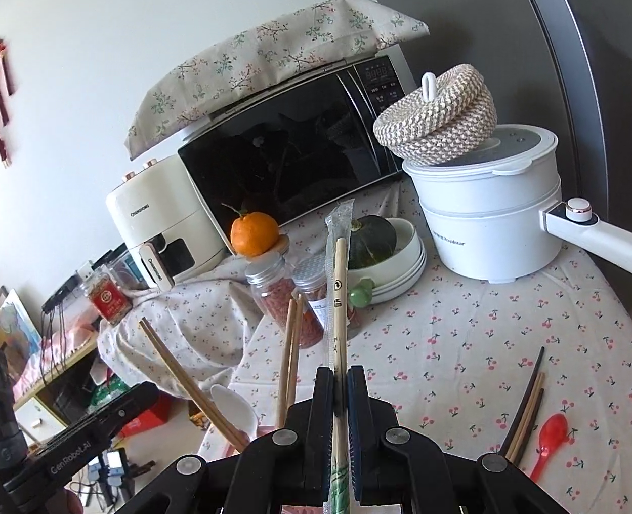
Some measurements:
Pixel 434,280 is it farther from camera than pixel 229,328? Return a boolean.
false
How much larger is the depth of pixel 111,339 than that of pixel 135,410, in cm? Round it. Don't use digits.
fifty-one centimetres
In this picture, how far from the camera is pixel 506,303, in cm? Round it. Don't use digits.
thirty-six centimetres
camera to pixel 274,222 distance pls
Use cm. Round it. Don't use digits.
fifty-two centimetres
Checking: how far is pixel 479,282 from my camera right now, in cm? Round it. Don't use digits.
forty-one centimetres
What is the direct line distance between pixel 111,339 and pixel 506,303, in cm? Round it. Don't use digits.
eighty-eight centimetres
